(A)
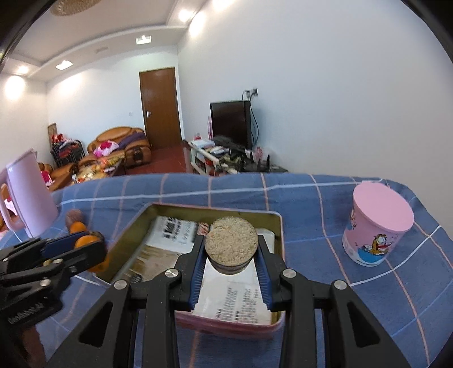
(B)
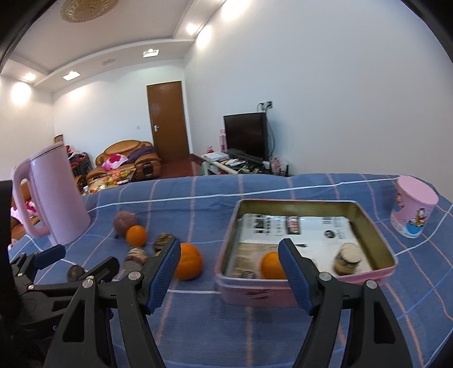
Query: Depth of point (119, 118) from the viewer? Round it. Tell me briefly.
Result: Approximately 3.27 meters.
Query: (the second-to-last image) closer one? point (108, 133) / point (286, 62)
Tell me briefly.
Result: Pretty sure it's point (286, 62).
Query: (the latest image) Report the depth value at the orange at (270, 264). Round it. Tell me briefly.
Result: Looks like 0.18 meters.
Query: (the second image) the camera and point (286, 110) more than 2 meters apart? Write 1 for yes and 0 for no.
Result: 0
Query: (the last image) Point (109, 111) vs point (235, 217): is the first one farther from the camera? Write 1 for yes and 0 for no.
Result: 1
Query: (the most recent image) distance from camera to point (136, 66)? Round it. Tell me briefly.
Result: That's 2.98 meters.
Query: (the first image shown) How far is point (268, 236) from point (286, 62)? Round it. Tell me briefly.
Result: 1.32 meters
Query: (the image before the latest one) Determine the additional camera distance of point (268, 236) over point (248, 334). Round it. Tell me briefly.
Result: Close to 0.13 meters.
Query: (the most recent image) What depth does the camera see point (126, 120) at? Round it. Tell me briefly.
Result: Maybe 3.38 meters.
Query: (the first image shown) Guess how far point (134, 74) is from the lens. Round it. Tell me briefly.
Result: 2.98 meters.
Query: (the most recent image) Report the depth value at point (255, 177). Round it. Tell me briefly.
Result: Around 0.33 meters.
